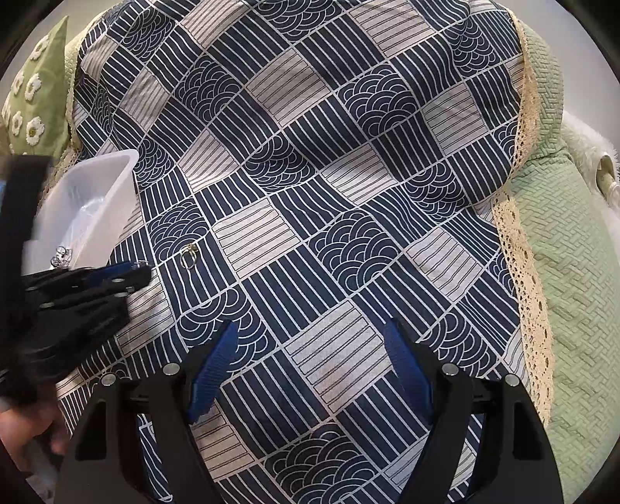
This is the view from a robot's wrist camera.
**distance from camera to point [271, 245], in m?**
Approx. 0.242 m

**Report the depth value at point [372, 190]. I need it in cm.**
Approx. 27.2 cm

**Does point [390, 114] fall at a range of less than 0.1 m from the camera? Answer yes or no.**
No

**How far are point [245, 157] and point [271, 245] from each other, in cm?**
Approx. 13.1 cm

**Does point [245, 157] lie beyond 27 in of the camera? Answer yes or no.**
No

